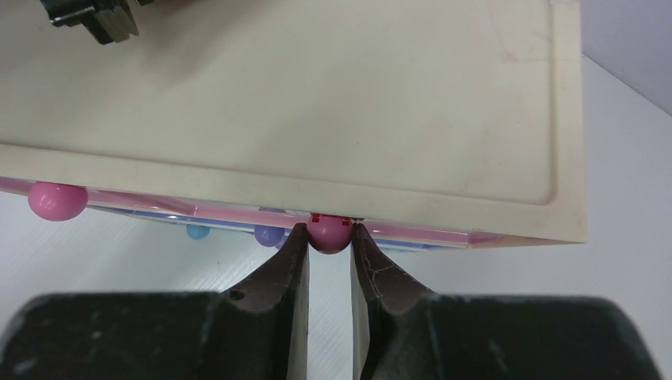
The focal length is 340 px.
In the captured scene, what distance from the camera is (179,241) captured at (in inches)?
13.03

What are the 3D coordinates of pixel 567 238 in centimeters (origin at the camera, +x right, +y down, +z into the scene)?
(6.2, 1.3, 9.1)

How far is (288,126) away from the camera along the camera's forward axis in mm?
100

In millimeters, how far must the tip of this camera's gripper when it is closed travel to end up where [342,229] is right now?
18

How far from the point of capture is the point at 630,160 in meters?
0.35

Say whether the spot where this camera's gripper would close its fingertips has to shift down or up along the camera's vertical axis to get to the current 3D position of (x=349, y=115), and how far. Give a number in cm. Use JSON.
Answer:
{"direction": "up", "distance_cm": 3.9}

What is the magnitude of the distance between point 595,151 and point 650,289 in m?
0.14

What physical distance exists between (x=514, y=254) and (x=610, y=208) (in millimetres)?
113

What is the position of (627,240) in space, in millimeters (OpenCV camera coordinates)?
(291, 49, 337)

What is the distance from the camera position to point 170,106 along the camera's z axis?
0.331 feet

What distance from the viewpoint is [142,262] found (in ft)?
1.07

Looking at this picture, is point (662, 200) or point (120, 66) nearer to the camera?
point (120, 66)

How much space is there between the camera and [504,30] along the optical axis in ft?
0.35

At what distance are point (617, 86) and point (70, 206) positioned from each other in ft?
1.61

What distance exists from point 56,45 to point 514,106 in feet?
0.45

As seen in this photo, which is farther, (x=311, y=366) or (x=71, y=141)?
(x=311, y=366)

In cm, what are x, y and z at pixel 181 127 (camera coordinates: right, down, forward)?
(-4.5, -1.9, 10.0)

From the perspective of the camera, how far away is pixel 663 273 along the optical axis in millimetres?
331

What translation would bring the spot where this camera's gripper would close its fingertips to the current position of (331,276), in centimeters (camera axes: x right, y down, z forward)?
(-0.1, 6.5, 17.8)

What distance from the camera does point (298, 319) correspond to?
0.07 m

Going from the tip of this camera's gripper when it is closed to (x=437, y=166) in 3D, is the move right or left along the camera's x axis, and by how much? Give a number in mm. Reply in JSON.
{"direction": "right", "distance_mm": 31}

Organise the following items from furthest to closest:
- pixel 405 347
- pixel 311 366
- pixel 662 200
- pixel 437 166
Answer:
pixel 662 200 → pixel 311 366 → pixel 437 166 → pixel 405 347

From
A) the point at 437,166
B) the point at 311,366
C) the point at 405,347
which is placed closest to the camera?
the point at 405,347

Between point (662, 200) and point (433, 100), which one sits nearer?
point (433, 100)

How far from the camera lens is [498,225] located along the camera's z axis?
92 millimetres

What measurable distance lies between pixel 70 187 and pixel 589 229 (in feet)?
1.37
